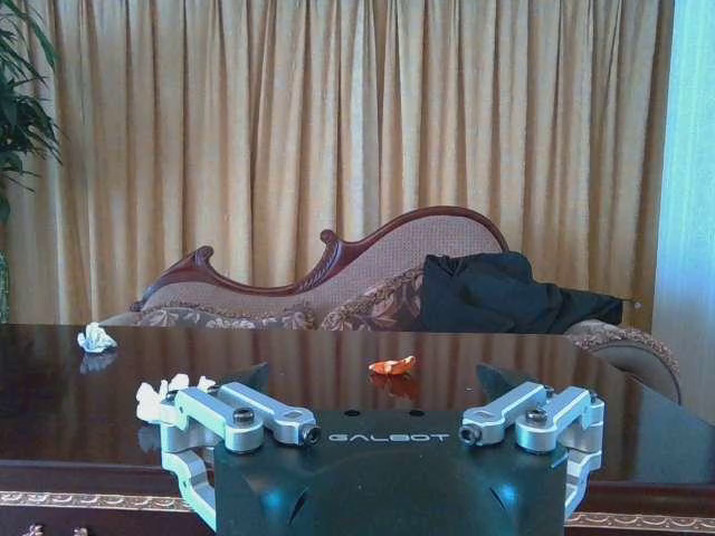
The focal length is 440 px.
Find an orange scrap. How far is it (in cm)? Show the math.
Pixel: (383, 367)
Endpoints: (371, 371), (413, 363)
Apparent span = √((413 - 371)² + (371 - 363)²) = 43 px
Actual span ≈ 5.4 cm
Distance from the camera = focal length × actual span / apparent span = 440 × 5.4 / 43 = 55.3 cm
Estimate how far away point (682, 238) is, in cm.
183.5
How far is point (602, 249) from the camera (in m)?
2.419
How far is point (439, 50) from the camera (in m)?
2.338
